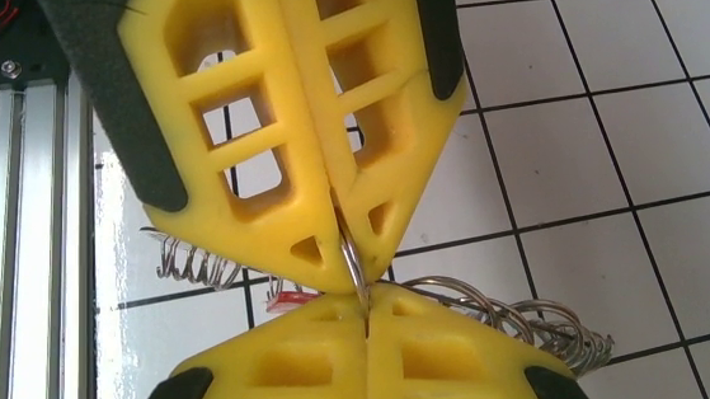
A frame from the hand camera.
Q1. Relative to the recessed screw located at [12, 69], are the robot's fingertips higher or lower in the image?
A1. lower

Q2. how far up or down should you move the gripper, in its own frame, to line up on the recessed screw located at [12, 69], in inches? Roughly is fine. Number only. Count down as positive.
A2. 2

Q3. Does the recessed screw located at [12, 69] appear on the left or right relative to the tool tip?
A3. left

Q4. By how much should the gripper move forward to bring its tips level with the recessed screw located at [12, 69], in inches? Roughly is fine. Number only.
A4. 11

